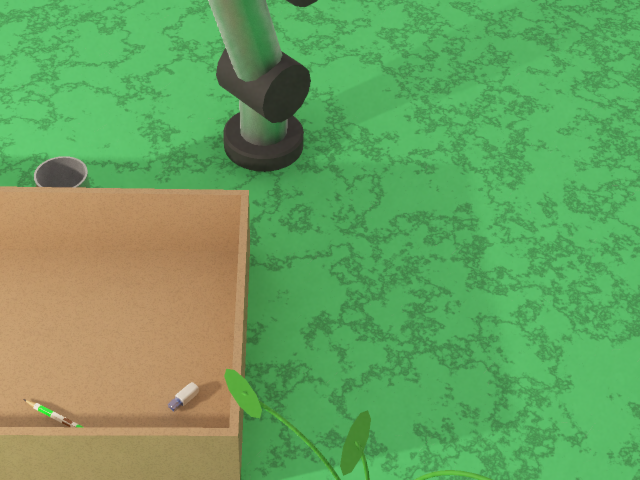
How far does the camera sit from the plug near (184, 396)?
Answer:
From the lens, the plug near (184, 396) is about 122 cm away.
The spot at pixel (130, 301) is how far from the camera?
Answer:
The distance from the camera to the spot at pixel (130, 301) comes out to 134 cm.
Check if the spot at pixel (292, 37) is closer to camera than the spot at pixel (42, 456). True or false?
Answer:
False
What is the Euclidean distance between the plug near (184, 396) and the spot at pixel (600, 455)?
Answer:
The actual distance between the plug near (184, 396) and the spot at pixel (600, 455) is close to 54 cm.
